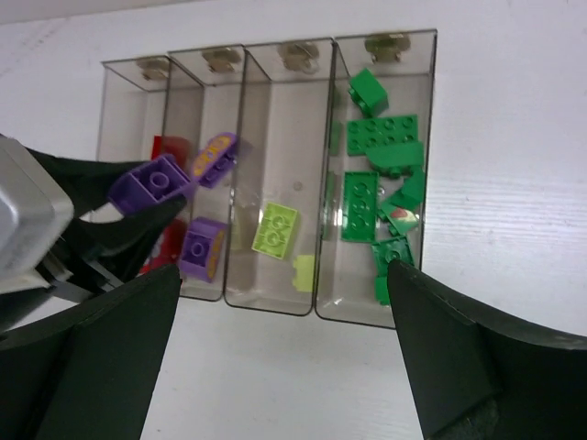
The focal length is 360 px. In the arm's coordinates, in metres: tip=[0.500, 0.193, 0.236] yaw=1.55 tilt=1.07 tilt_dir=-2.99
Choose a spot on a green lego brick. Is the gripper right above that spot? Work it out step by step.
Green lego brick: pixel (361, 183)
Where the gripper would land: (356, 277)
Offset right in the image ≈ 0.011 m
Offset up in the image ≈ 0.083 m
Image right, in the arm's axes = (cos(yaw), sin(yaw)) = (cos(1.55), sin(1.55)) = (0.021, 1.000)
Image up, in the arm's axes = (-sin(yaw), cos(yaw)) = (-1.000, 0.021)
Move = offset right * image right + offset up * image up = 0.011 * (0.021, 1.000) + 0.083 * (-1.000, 0.021) = (-0.083, 0.013) m
Target = tip + move = (0.500, 0.193) + (-0.083, 0.013) = (0.417, 0.206) m
Length of the move = sqrt((-0.083)^2 + 0.013^2) = 0.084 m
Lined up (within 0.02 m)? 0.084 >= 0.02, so no
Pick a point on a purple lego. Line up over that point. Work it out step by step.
Purple lego: pixel (158, 181)
Where the gripper would land: (356, 277)
Offset right in the image ≈ -0.130 m
Offset up in the image ≈ 0.073 m
Image right, in the arm's axes = (cos(yaw), sin(yaw)) = (cos(1.55), sin(1.55)) = (0.021, 1.000)
Image up, in the arm's axes = (-sin(yaw), cos(yaw)) = (-1.000, 0.021)
Move = offset right * image right + offset up * image up = -0.130 * (0.021, 1.000) + 0.073 * (-1.000, 0.021) = (-0.076, -0.128) m
Target = tip + move = (0.500, 0.193) + (-0.076, -0.128) = (0.424, 0.065) m
Length of the move = sqrt((-0.076)^2 + (-0.128)^2) = 0.149 m
Lined up before the move (within 0.02 m)? 0.149 >= 0.02, so no
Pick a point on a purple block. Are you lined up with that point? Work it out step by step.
Purple block: pixel (215, 160)
Where the gripper would land: (356, 277)
Offset right in the image ≈ -0.119 m
Offset up in the image ≈ 0.110 m
Image right, in the arm's axes = (cos(yaw), sin(yaw)) = (cos(1.55), sin(1.55)) = (0.021, 1.000)
Image up, in the arm's axes = (-sin(yaw), cos(yaw)) = (-1.000, 0.021)
Move = offset right * image right + offset up * image up = -0.119 * (0.021, 1.000) + 0.110 * (-1.000, 0.021) = (-0.112, -0.117) m
Target = tip + move = (0.500, 0.193) + (-0.112, -0.117) = (0.388, 0.076) m
Length of the move = sqrt((-0.112)^2 + (-0.117)^2) = 0.162 m
Lined up (within 0.02 m)? 0.162 >= 0.02, so no
